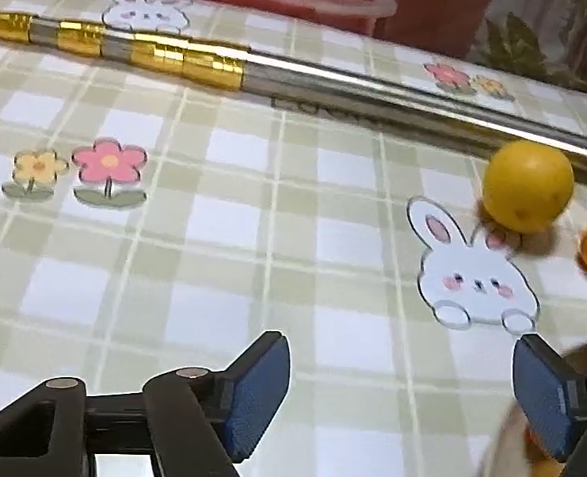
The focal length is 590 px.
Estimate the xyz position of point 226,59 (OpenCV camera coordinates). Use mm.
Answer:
(-45, -112, 362)

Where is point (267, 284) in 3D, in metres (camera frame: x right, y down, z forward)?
(-0.012, 0.021, 0.271)

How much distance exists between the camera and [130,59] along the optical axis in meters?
0.365

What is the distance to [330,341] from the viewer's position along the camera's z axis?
25.5 cm

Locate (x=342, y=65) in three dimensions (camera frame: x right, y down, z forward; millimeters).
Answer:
(35, -131, 435)

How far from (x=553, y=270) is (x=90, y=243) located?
0.248 m

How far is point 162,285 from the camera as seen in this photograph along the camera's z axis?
0.258 metres

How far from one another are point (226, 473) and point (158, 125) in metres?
0.288

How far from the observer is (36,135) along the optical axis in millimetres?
306

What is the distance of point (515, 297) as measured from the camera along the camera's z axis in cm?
29.4

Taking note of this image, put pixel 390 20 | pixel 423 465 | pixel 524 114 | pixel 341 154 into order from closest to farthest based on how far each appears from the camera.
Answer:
pixel 423 465 → pixel 341 154 → pixel 524 114 → pixel 390 20

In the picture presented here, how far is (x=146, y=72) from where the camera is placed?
371 mm

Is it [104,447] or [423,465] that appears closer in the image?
[104,447]

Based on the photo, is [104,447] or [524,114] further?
[524,114]

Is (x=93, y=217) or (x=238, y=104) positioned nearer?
(x=93, y=217)

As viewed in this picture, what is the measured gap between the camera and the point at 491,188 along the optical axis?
0.320 meters

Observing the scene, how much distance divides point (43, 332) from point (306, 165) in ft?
0.580

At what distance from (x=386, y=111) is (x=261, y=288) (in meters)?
0.166

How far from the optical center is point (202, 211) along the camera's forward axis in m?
0.296

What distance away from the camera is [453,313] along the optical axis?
27.8 cm

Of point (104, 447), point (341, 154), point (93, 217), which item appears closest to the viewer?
point (104, 447)

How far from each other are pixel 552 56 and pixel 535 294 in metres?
0.518

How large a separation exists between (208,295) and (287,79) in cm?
16.9
